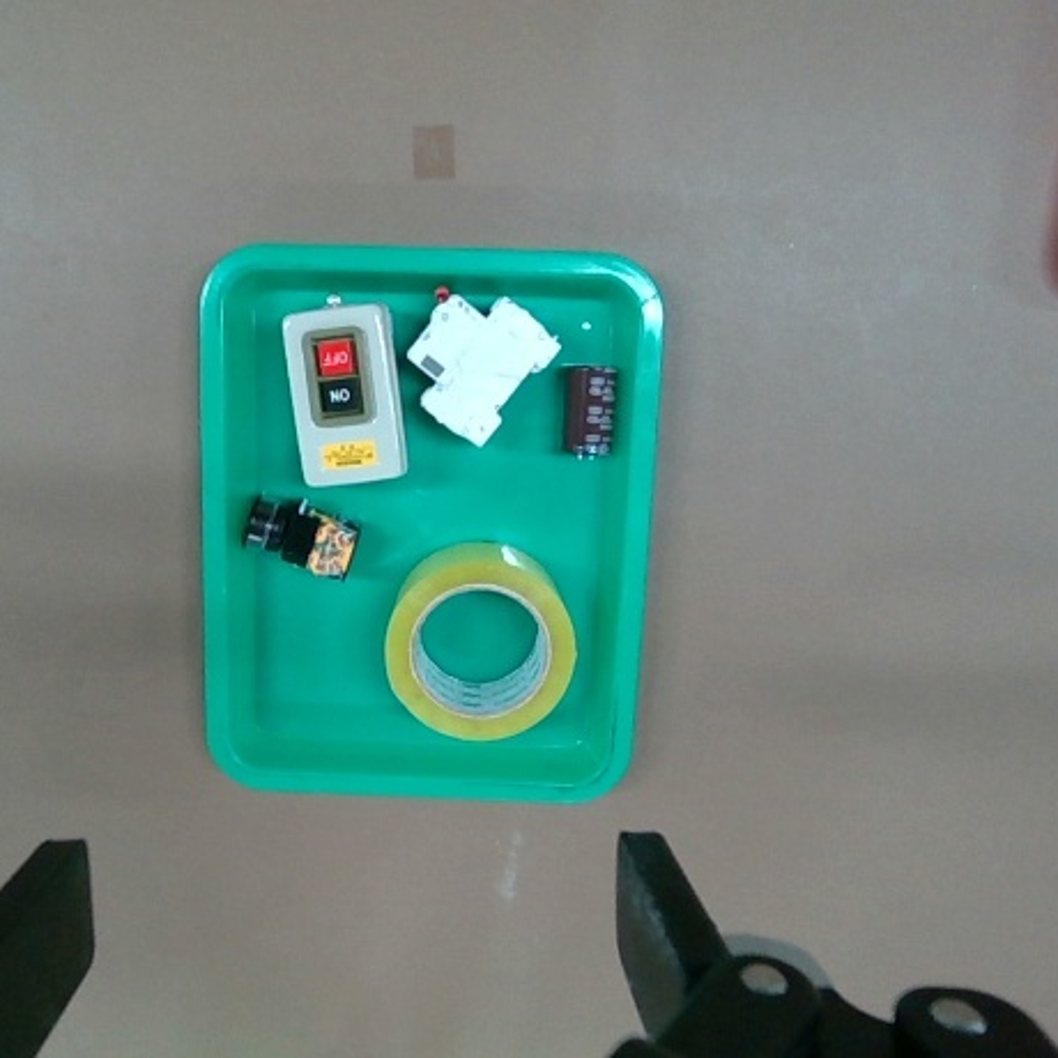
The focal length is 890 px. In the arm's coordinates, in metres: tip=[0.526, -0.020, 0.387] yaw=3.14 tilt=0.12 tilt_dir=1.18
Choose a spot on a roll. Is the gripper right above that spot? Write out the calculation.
Roll: pixel (507, 707)
Spot straight below the gripper: (425, 491)
Gap right in the image ≈ 0.047 m
Gap up in the image ≈ -0.123 m
Image right, in the arm's axes = (cos(yaw), sin(yaw)) = (cos(3.14), sin(3.14)) = (-1.000, 0.002)
Image up, in the arm's axes = (-sin(yaw), cos(yaw)) = (-0.002, -1.000)
Move = gap right · image right + gap up · image up = 0.047 · (-1.000, 0.002) + (-0.123) · (-0.002, -1.000) = (-0.047, 0.123) m
Goal = tip + move = (0.526, -0.020) + (-0.047, 0.123) = (0.479, 0.103) m
Length of the move = √((-0.047)² + 0.123²) = 0.132 m
Lined up (within 0.02 m)? 0.132 ≥ 0.02, so no
